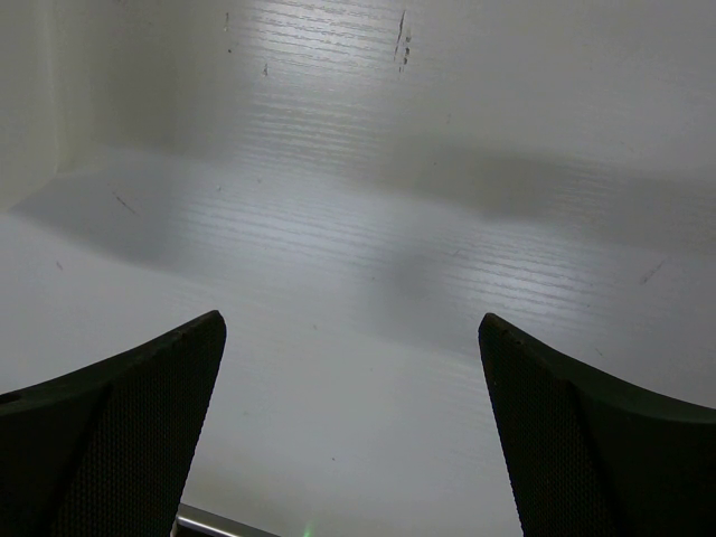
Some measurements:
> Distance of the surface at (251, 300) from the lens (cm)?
Somewhere near 23.3 centimeters.
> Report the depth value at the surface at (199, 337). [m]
Maybe 0.128 meters.
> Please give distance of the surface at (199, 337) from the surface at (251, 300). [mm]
Looks like 106 millimeters.
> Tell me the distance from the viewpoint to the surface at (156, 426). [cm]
That's 10.2 centimeters.
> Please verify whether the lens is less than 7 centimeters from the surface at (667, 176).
no
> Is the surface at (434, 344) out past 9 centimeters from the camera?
yes
